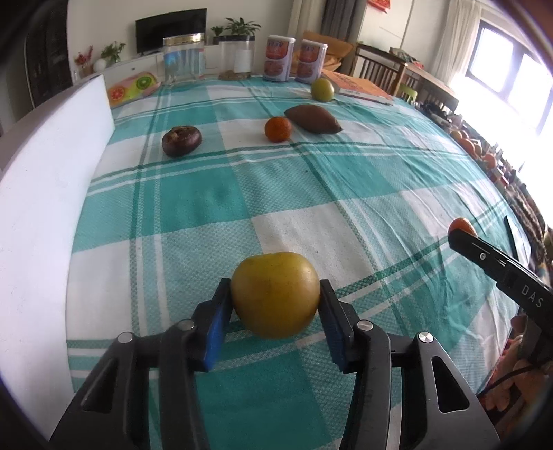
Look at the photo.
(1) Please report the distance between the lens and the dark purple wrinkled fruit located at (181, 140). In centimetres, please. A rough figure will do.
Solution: 19
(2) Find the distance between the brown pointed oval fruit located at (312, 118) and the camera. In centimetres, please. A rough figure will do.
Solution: 26
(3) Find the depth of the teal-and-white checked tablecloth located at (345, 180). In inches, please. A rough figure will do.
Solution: 9
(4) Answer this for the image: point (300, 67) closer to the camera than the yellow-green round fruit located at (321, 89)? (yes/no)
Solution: no
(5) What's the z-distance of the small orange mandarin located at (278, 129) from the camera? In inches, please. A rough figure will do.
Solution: 9
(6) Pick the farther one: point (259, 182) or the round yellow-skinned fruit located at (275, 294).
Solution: point (259, 182)
